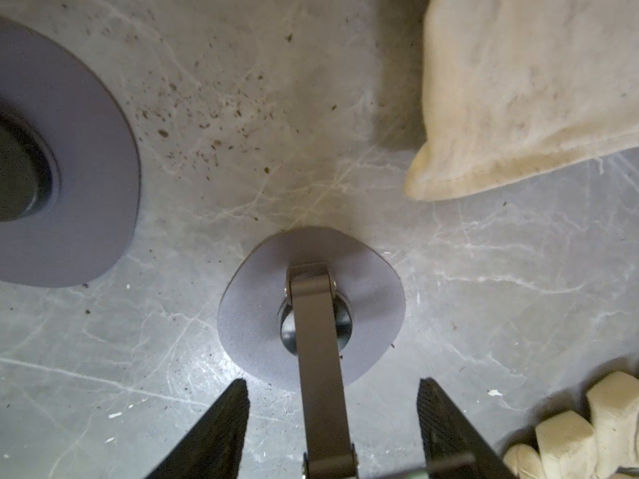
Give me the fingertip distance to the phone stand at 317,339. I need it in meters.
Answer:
about 0.019 meters
